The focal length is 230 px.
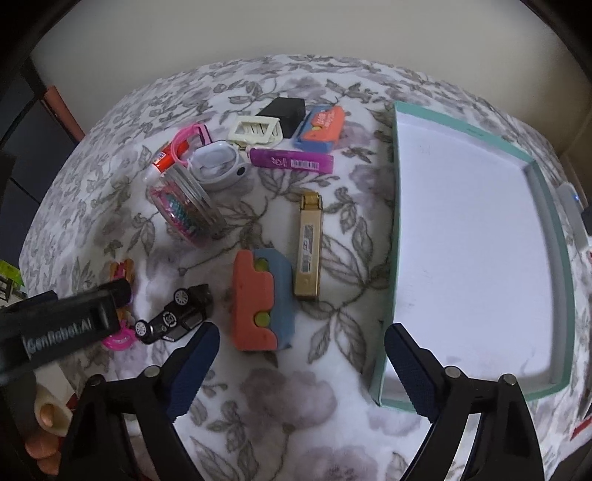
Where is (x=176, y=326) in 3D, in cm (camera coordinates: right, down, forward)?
(-8.6, 4.6, 13.8)

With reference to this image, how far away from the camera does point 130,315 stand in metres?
0.168

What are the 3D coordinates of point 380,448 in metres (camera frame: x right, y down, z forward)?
(0.058, 0.136, 0.116)

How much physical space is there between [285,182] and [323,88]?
18.9 centimetres

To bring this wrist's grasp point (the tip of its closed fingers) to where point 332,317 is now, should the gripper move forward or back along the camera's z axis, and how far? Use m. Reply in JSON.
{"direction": "forward", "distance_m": 0.028}

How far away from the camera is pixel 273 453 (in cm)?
12.2

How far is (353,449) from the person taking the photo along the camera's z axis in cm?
11.8

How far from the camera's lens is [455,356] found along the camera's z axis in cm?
13.2

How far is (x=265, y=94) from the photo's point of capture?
26.7 centimetres

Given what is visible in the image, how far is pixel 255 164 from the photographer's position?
0.210 metres

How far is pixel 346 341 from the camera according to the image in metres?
0.150

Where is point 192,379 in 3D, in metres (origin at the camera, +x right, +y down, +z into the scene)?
(-0.043, 0.047, 0.075)

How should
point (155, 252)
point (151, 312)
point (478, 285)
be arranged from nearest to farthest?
point (478, 285) → point (151, 312) → point (155, 252)

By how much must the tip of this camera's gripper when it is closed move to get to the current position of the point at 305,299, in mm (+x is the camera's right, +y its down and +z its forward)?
(3, -11, 24)

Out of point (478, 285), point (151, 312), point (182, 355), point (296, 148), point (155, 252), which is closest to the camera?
point (182, 355)

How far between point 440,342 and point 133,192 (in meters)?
0.367

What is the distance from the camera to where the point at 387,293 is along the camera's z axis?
15.7 centimetres

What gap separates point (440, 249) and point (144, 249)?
0.277 meters

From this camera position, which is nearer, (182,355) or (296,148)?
(182,355)

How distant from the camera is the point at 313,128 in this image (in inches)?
8.09

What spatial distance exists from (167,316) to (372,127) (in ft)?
0.912

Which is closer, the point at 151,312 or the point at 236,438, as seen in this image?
the point at 236,438

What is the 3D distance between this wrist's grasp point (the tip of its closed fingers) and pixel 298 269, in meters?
0.038

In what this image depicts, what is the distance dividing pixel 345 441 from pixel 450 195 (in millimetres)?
231

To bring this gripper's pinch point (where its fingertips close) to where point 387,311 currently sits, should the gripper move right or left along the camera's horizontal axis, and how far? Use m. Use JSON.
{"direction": "right", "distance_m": 0.056}

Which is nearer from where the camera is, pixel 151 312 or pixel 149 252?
pixel 151 312

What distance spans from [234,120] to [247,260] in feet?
0.677
